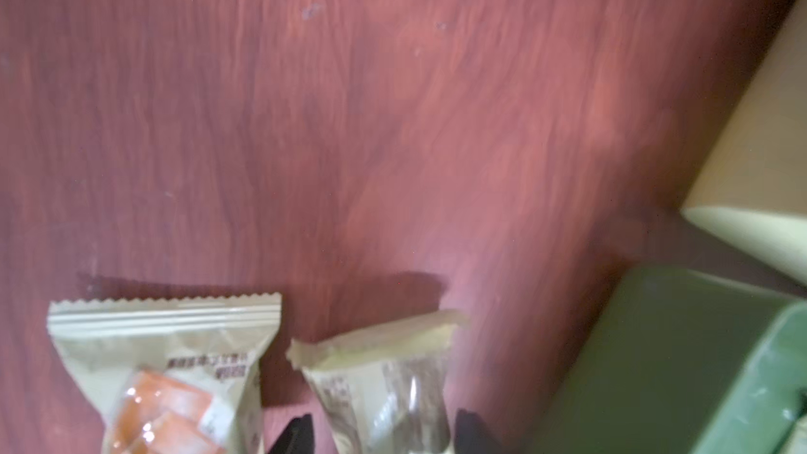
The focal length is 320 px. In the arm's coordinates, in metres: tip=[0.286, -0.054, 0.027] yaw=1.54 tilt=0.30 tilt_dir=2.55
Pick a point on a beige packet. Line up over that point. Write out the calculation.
Beige packet: pixel (161, 361)
Where the gripper would land: (389, 420)
Offset right in the image ≈ -0.061 m
Offset up in the image ≈ 0.022 m
Image right, in the arm's axes = (cos(yaw), sin(yaw)) = (cos(1.54), sin(1.54)) = (0.031, 1.000)
Image up, in the arm's axes = (-sin(yaw), cos(yaw)) = (-1.000, 0.031)
Move = offset right × image right + offset up × image up = -0.061 × (0.031, 1.000) + 0.022 × (-1.000, 0.031) = (-0.024, -0.060) m
Goal = tip + move = (0.286, -0.054) + (-0.024, -0.060) = (0.262, -0.114) m
Distance to move = √((-0.024)² + (-0.060)²) = 0.065 m
Lined up before moving (within 0.02 m)? 0.065 ≥ 0.02, so no
